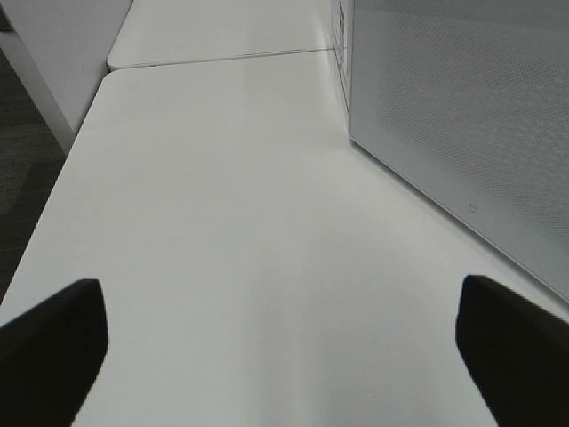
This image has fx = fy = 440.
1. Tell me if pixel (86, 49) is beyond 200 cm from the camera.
No.
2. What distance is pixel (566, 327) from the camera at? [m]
0.092 m.
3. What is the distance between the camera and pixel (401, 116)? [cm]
Looks like 43.7 cm.
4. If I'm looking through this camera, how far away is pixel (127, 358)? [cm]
Approximately 37.6 cm.
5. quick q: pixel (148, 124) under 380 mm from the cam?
No.
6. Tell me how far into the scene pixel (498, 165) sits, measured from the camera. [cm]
Around 36.0 cm.
